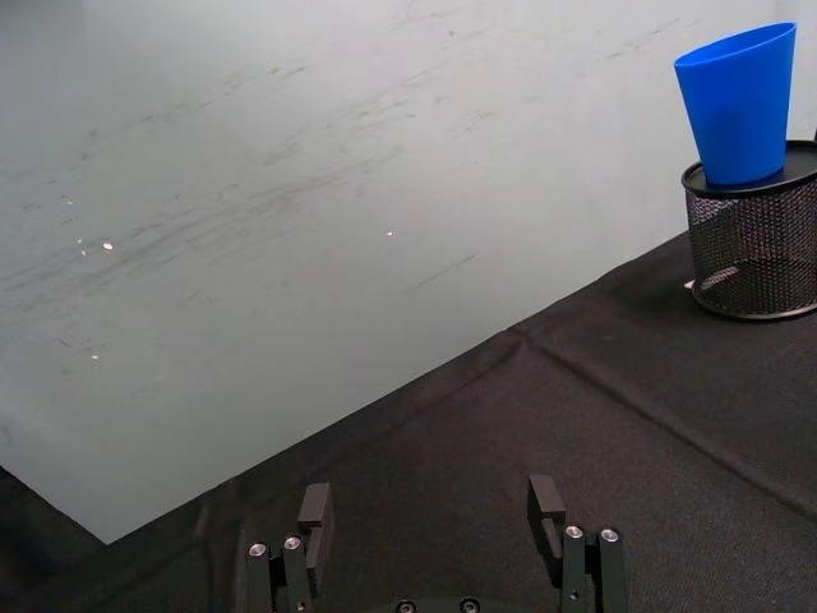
distance from camera to the blue cup in mm? ~294 mm
What's the span of the blue cup along its longest direction in mm? ~96 mm
